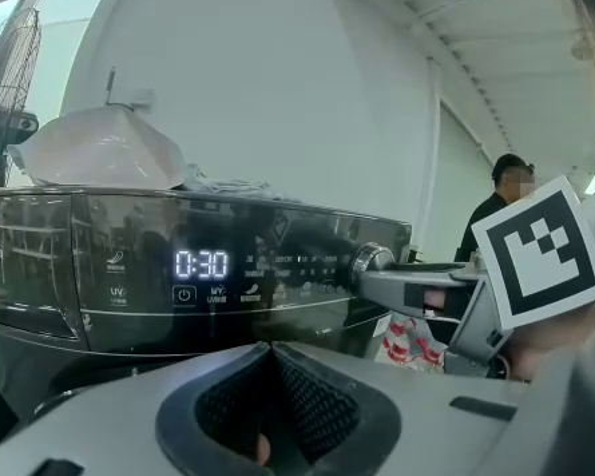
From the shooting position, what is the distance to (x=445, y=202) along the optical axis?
1.985 m

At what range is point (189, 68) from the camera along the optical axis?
24.93 inches

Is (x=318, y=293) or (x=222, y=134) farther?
(x=222, y=134)

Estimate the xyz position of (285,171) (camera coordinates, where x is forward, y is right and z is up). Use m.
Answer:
(0.962, -0.054, 0.322)

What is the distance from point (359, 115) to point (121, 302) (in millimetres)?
1366

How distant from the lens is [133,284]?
113 mm

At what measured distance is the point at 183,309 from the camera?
5.28 inches

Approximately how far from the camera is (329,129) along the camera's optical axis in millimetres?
1032

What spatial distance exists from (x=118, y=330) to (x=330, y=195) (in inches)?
43.83

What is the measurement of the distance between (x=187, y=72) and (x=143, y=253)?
0.939 meters

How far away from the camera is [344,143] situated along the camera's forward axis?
1.102 metres

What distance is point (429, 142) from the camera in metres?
1.559

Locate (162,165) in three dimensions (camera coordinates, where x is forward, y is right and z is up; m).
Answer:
(0.202, -0.158, 0.090)

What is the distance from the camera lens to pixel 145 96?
0.576 metres

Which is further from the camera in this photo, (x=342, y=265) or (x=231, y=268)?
(x=342, y=265)

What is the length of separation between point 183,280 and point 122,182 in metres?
0.133

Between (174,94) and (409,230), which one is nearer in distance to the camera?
(409,230)

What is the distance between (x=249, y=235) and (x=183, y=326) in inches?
3.59

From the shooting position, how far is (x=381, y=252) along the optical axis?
21.5 cm

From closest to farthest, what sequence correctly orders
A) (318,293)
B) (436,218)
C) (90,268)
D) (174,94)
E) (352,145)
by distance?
1. (90,268)
2. (318,293)
3. (174,94)
4. (352,145)
5. (436,218)

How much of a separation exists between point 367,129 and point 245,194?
119.6 centimetres

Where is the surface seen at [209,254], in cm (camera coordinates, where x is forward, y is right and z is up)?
(13.8, -6.4, -1.2)

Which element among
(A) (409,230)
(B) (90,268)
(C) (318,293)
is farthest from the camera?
(A) (409,230)
